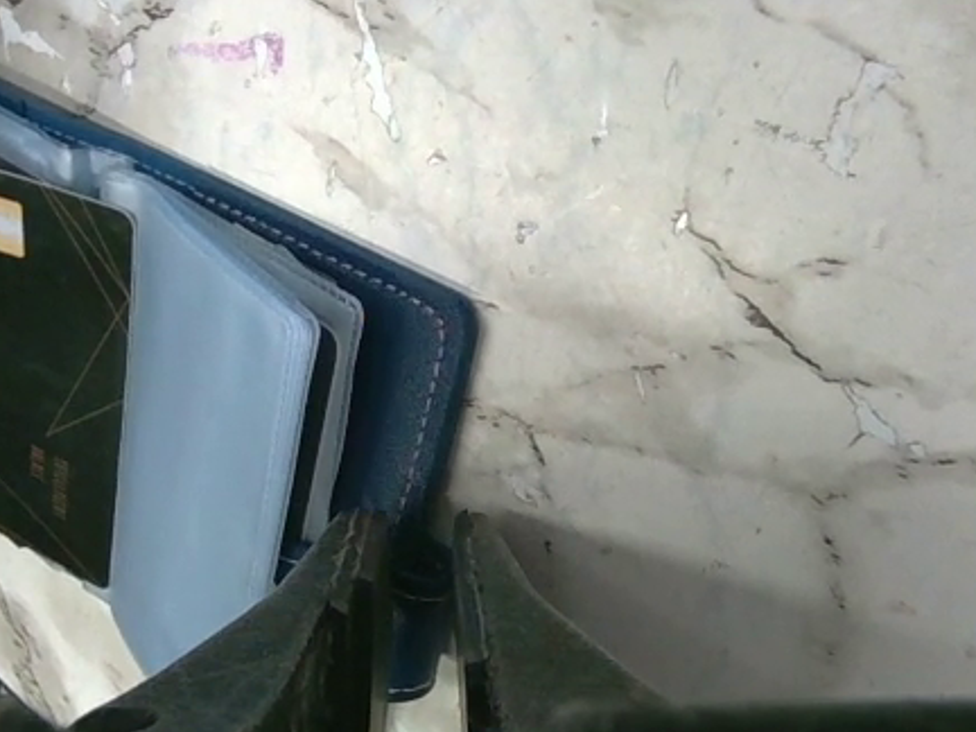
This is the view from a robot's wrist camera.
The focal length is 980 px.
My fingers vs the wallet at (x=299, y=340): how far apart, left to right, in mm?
left: 17 millimetres
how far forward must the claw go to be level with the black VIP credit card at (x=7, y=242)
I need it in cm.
5.6 centimetres
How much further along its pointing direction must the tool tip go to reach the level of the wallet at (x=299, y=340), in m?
0.017 metres
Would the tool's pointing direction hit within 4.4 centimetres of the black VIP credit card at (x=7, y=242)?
no
